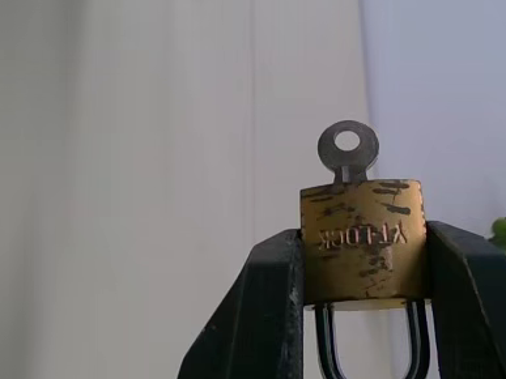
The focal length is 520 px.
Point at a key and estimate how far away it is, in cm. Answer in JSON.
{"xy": [347, 152], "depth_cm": 10.8}
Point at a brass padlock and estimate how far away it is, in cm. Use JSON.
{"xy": [362, 242], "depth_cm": 9.4}
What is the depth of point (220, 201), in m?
0.298
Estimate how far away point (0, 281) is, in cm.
16.2
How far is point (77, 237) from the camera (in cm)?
19.4
